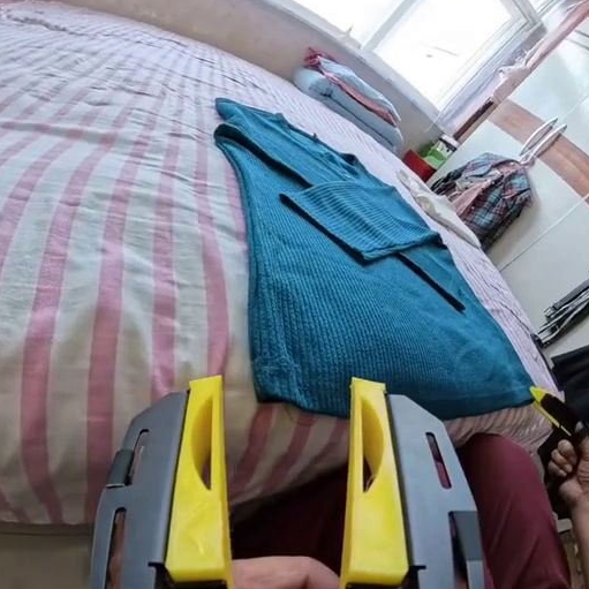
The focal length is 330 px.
**How much distance separates the camera from the point at (219,311) (mm)? Leave out the unit.**
271

**Now determine: the point at (527,144) or the point at (401,122), which is farther from the camera?**
point at (401,122)

**i need the depth for the point at (43,264)
In mm, please. Leave out the unit.**
203

**How far into the scene is the point at (318,208), counting from the camera (mm)? Leave out the unit.**
556

**How far off is the point at (108,251) from whoever took this picture (mm)? Leave out the unit.**
250

**what is distance between the point at (318,208) and the point at (68,164)
In mm, please. Leave out the unit.**
381

